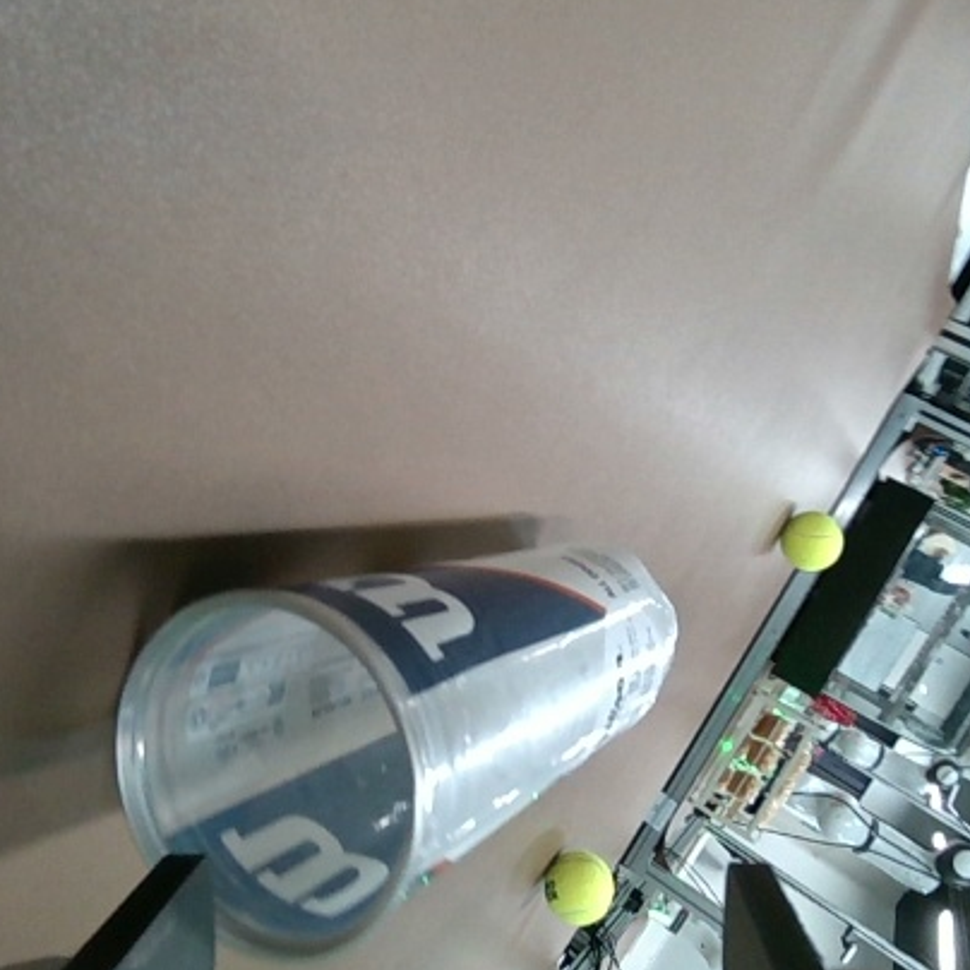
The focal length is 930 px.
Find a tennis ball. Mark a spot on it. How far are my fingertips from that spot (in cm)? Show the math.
Where the fingertips would meet: pixel (470, 919), depth ~ 16.4 cm
Tennis ball: pixel (577, 882), depth ~ 88.0 cm
Ahead = object depth - fingertip depth = 88.0 - 16.4 = 71.6 cm
Right of the fingertips ~ 5.7 cm
Down from the fingertips ~ 23.6 cm
Distance = sqrt(ahead**2 + right**2 + down**2) = sqrt(71.6**2 + 5.7**2 + 23.6**2) = 75.6 cm
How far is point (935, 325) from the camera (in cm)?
131.2
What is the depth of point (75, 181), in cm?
12.8
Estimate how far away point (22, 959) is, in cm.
21.6
